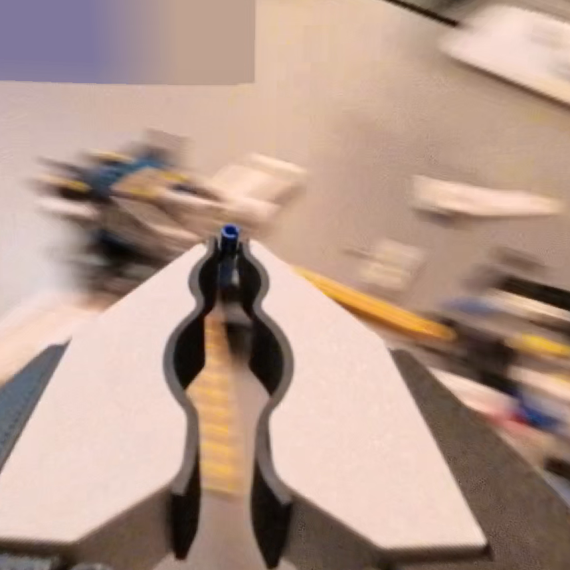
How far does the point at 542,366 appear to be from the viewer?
28.7 cm

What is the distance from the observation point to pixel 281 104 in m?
0.419

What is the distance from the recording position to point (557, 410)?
0.849ft

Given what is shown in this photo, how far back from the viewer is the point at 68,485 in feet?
0.221

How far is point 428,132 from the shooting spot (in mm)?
419

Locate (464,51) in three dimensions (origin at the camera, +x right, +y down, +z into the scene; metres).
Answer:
(0.161, -0.214, 0.514)

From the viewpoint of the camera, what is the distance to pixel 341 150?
1.271 ft

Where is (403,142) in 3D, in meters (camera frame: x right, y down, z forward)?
(0.084, -0.105, 0.406)

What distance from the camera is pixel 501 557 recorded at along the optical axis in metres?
0.065

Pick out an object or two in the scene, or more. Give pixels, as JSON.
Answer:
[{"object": "small blue pin", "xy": [226, 237]}]

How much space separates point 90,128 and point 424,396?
1.122 feet

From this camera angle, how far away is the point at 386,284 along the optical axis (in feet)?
1.006
